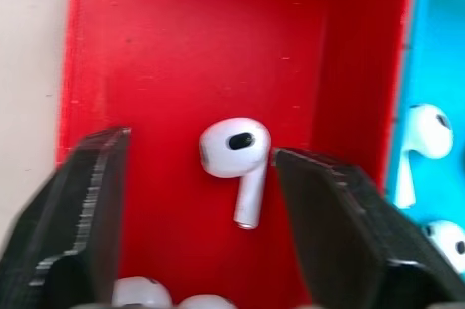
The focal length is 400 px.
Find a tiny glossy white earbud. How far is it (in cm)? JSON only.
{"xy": [236, 158], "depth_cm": 9.8}
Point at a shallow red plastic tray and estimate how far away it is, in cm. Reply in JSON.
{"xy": [193, 39], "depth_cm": 10.6}
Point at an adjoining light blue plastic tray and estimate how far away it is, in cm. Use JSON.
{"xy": [454, 91], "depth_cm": 12.3}
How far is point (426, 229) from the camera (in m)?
0.12
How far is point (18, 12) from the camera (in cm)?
10.0
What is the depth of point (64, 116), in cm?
9.7
